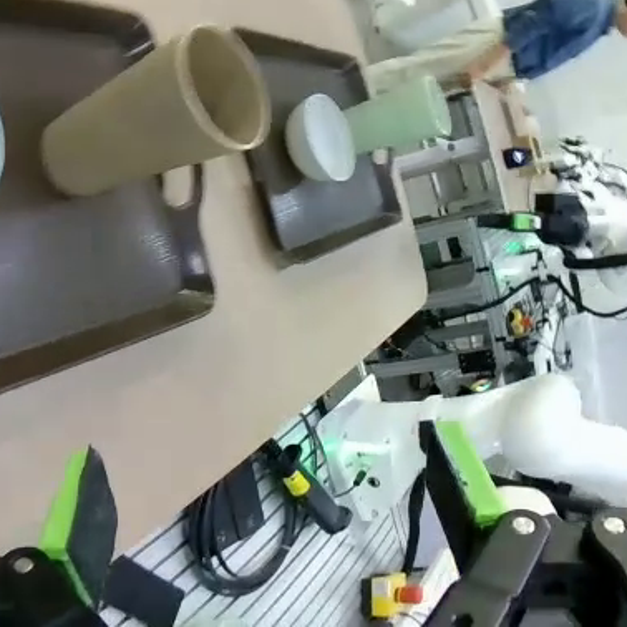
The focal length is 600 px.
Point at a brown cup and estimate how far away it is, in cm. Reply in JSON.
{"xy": [191, 105], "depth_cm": 34.0}
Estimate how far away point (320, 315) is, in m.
0.748
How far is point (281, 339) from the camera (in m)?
0.664
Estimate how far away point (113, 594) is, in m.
0.523
